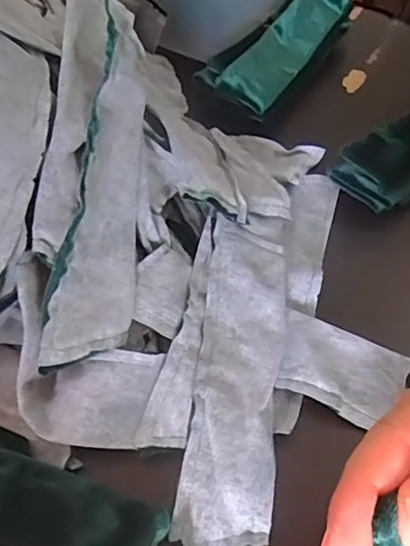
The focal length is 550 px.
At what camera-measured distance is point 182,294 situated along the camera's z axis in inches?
13.11

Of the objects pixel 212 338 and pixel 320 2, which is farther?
pixel 320 2

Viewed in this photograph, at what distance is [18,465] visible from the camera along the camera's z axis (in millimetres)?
295

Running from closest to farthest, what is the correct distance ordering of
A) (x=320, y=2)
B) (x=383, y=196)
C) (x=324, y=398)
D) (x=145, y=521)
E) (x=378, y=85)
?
(x=145, y=521) < (x=324, y=398) < (x=383, y=196) < (x=320, y=2) < (x=378, y=85)

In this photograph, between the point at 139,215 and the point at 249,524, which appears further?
the point at 139,215

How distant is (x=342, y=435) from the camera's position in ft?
1.000

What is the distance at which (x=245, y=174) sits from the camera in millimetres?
391

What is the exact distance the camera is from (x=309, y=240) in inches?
14.93

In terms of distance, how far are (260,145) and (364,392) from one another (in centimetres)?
20.8

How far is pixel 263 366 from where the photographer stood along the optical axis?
0.312m

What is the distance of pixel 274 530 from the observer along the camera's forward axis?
278mm

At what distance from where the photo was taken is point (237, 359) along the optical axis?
1.046 feet

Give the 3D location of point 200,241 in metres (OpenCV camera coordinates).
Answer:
(-0.001, -0.020, 0.362)

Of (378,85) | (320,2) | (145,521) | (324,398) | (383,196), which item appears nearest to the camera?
(145,521)

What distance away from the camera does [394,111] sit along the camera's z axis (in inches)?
24.55

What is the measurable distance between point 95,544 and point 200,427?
0.075 metres

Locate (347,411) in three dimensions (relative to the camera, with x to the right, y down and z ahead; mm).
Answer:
(83, 80, 307)

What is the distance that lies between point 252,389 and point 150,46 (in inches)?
12.10

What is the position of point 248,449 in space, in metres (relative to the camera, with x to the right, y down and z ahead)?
(0.024, 0.093, 0.287)

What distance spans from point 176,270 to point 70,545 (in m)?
0.157

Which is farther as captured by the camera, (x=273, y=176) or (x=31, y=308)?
(x=273, y=176)

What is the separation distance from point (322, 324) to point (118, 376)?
0.127 metres

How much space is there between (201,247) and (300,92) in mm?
359
